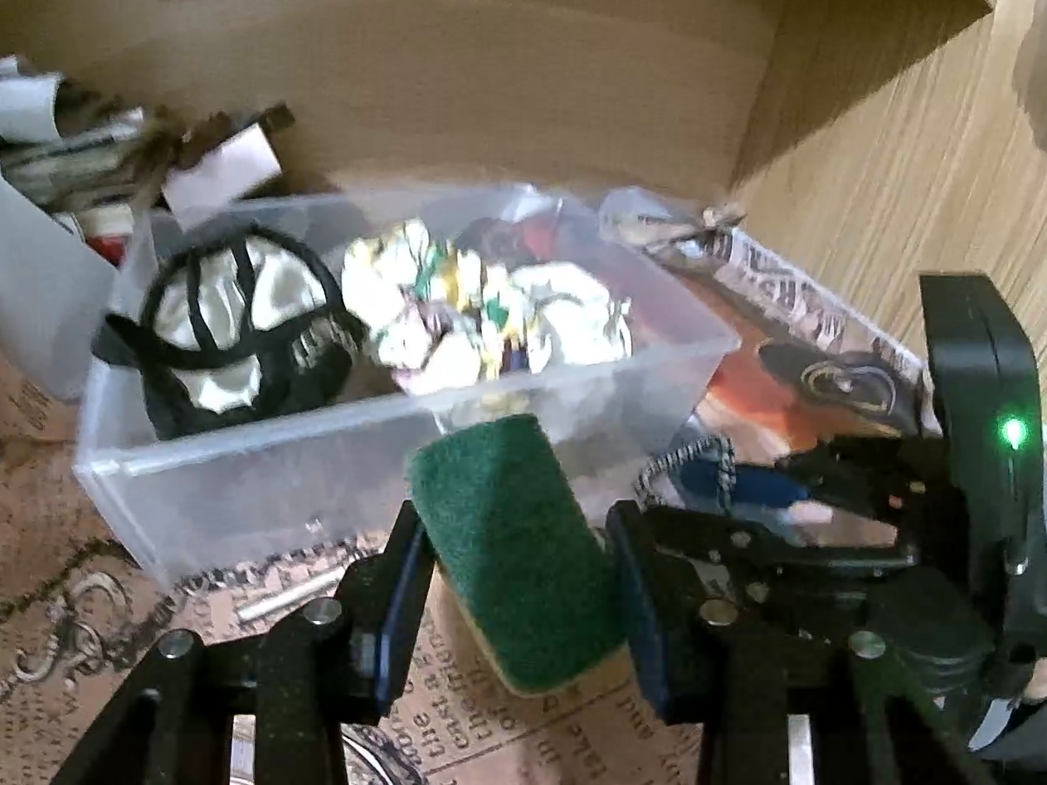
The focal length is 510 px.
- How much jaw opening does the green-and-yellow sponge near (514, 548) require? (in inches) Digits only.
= 1.3
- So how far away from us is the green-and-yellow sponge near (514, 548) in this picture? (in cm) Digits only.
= 10.0
